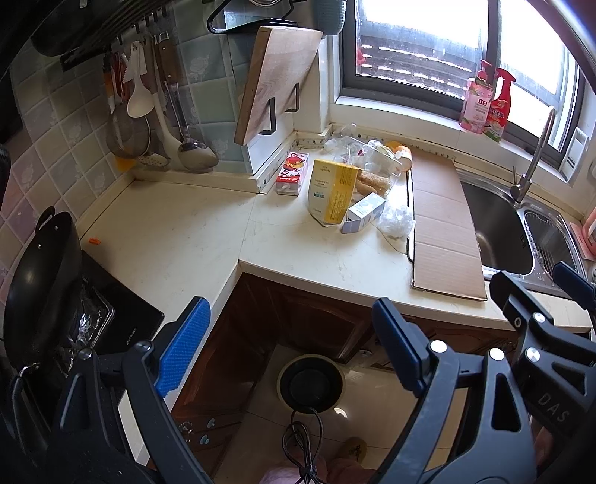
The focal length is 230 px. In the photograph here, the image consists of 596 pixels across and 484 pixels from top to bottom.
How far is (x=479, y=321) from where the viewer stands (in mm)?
293

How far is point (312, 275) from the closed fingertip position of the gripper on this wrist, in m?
0.26

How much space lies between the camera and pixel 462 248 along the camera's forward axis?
384mm

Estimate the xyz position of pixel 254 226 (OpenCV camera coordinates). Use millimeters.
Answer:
(-78, -18, 473)

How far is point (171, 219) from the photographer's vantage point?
51.3cm

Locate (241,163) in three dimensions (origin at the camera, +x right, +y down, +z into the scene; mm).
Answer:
(-115, -161, 491)

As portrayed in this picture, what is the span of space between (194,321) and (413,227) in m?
0.45

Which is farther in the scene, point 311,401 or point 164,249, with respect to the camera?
point 311,401

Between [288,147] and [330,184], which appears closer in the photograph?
[330,184]

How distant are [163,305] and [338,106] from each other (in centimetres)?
73.4

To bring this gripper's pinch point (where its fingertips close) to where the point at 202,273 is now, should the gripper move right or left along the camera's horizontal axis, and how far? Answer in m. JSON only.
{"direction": "left", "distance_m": 0.168}

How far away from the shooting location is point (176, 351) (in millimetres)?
73

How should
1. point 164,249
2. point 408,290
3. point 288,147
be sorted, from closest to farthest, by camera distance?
point 408,290 < point 164,249 < point 288,147

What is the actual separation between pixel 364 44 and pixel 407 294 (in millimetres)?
817

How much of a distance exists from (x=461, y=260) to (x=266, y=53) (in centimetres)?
50.2

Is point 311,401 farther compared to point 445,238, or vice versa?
point 311,401

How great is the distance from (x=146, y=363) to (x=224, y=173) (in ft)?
1.68

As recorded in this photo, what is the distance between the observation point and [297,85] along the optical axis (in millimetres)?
474

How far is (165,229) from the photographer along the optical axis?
0.49 m

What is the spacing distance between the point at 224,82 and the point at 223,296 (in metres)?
0.39

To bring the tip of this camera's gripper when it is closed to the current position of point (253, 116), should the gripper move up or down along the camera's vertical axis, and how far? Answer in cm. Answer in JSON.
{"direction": "up", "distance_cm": 24.1}

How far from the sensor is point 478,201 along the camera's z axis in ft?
1.86

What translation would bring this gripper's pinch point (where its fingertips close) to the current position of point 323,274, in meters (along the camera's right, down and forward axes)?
(0.053, 0.032, 0.256)

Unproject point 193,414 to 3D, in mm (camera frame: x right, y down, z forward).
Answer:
(-229, 415, 370)

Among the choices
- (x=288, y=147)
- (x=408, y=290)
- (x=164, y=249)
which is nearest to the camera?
(x=408, y=290)

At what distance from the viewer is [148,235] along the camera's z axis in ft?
1.59

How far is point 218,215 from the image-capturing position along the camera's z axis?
0.51m
